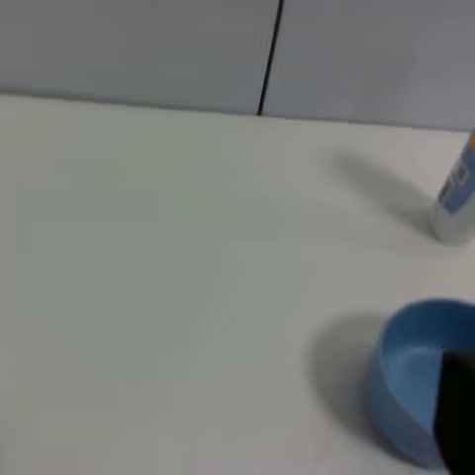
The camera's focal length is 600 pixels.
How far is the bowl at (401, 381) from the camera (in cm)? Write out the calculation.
Physical size: about 10.9 cm
Edges: (397, 449), (436, 300)
Apparent size = sqrt((436 - 397)^2 + (449 - 300)^2) = 154 px
Distance from the camera = focal length * physical size / apparent size = 600 * 10.9 / 154 = 42.5 cm
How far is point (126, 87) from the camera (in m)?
0.651
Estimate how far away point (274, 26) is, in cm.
58.4
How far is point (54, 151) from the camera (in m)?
0.576
